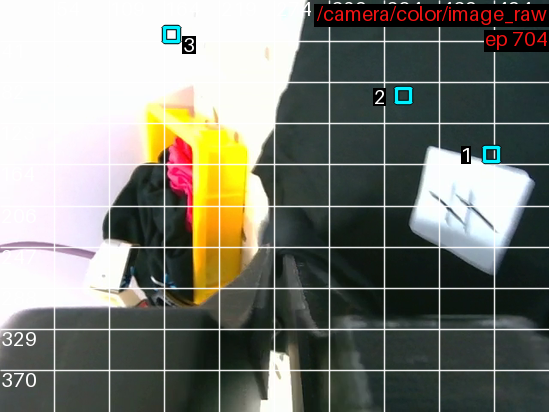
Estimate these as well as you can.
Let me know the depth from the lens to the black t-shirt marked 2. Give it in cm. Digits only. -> 18.9
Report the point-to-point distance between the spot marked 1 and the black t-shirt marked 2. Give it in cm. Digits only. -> 6.0
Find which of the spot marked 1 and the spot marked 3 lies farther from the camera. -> spot marked 3
